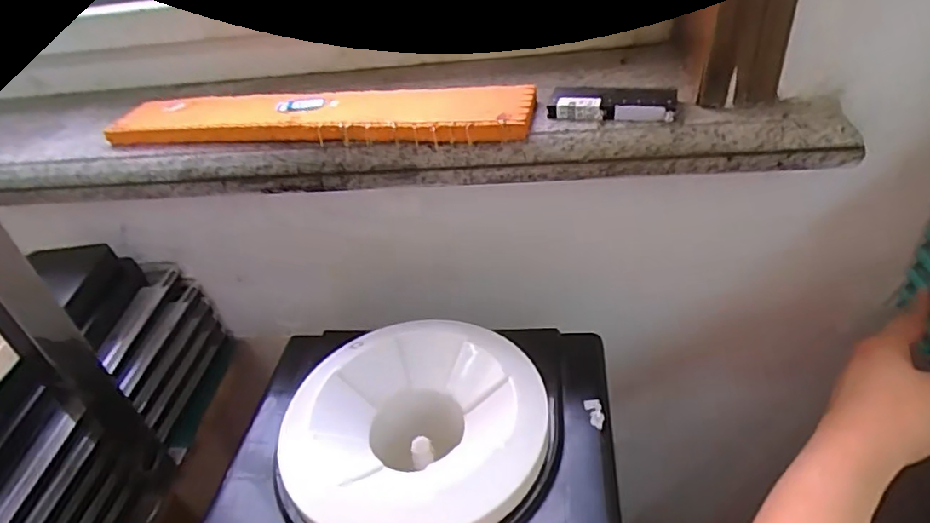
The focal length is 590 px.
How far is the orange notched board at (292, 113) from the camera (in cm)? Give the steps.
Edge pixels: (113, 121), (533, 116)
Physical span ≈ 33.5 cm
Span in the image = √((533 - 113)² + (121 - 116)²) = 420 px
Depth = focal length × physical span / span in the image = 590 × 33.5 / 420 = 47.1 cm
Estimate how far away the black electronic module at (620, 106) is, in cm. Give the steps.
Edge pixels: (546, 105), (677, 108)
Physical span ≈ 9.6 cm
Span in the image = √((677 - 546)² + (108 - 105)²) = 131 px
Depth = focal length × physical span / span in the image = 590 × 9.6 / 131 = 43.2 cm
